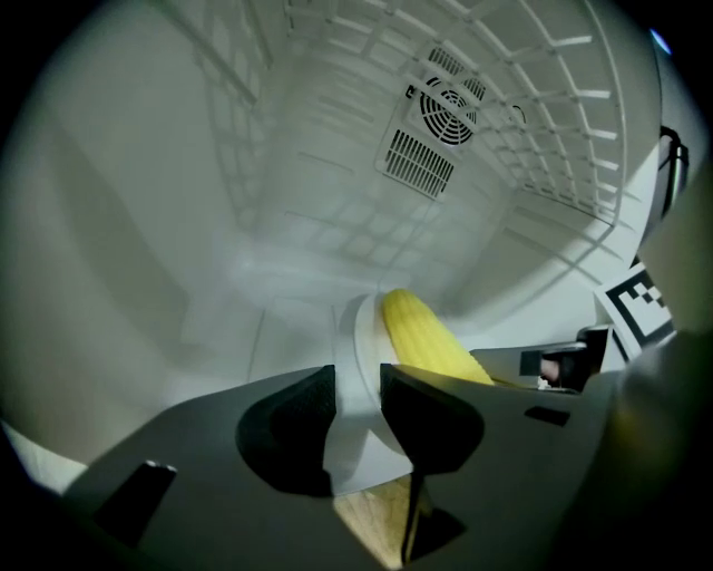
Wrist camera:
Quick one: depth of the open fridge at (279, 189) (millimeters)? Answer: 149 mm
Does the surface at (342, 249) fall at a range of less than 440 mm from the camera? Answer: Yes
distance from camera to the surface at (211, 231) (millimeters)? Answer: 104 mm
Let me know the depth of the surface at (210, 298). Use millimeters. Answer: 111 mm
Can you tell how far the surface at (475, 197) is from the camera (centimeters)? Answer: 20 cm
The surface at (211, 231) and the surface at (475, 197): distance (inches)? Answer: 12 in
